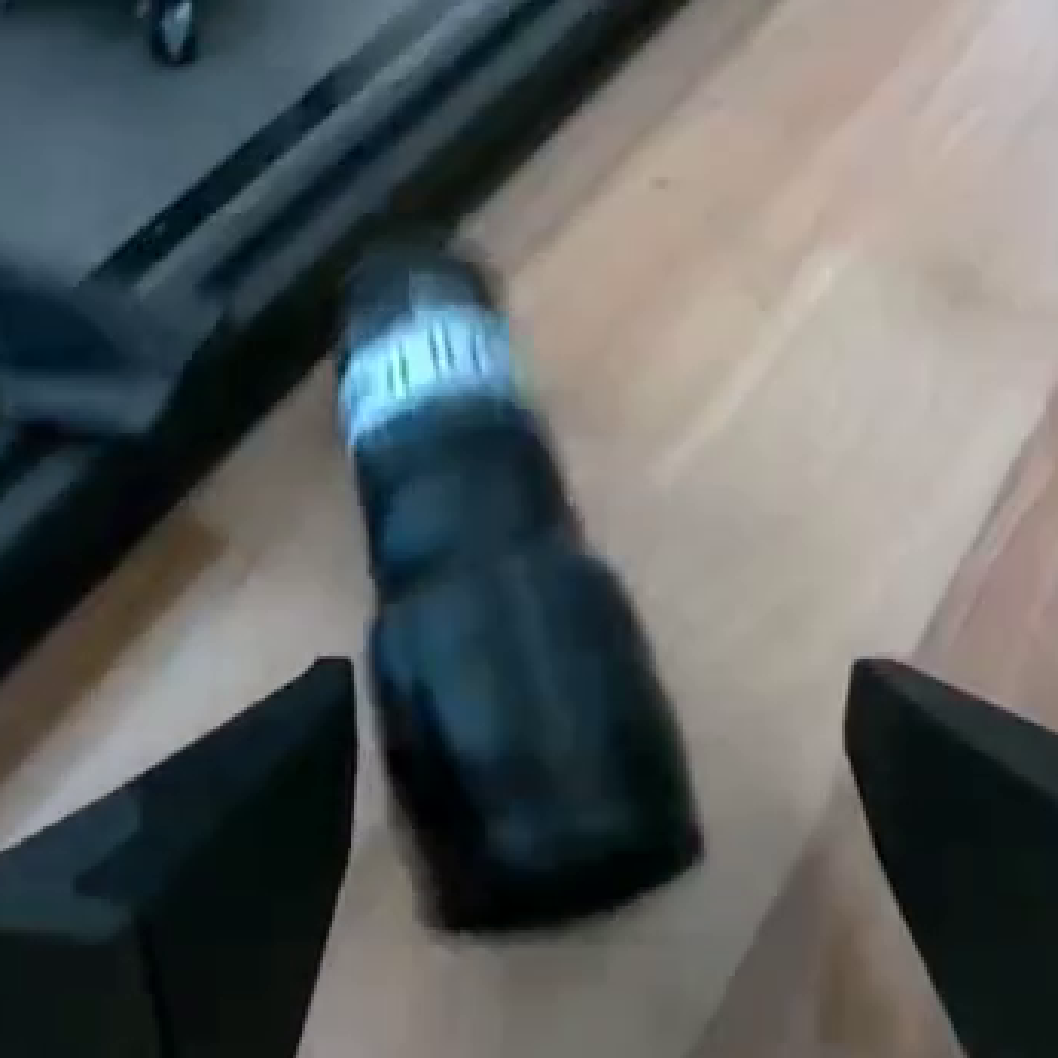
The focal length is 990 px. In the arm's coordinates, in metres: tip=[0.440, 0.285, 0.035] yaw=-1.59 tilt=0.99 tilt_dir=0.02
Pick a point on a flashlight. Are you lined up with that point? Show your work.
Flashlight: at (486, 629)
Spot straight below the gripper: (608, 698)
Gap right in the picture: about -0.013 m
Gap up in the picture: about 0.004 m
Picture right, in the arm's axes = (cos(yaw), sin(yaw)) = (cos(-1.59), sin(-1.59)) = (-0.019, -1.000)
Picture up, in the arm's axes = (-sin(yaw), cos(yaw)) = (1.000, -0.019)
Move = gap right * picture right + gap up * picture up = -0.013 * (-0.019, -1.000) + 0.004 * (1.000, -0.019) = (0.004, 0.013) m
Target = tip + move = (0.440, 0.285) + (0.004, 0.013) = (0.444, 0.298) m
Length of the move = sqrt(0.004^2 + 0.013^2) = 0.014 m
Lined up (within 0.02 m)? 0.014 < 0.02, so yes
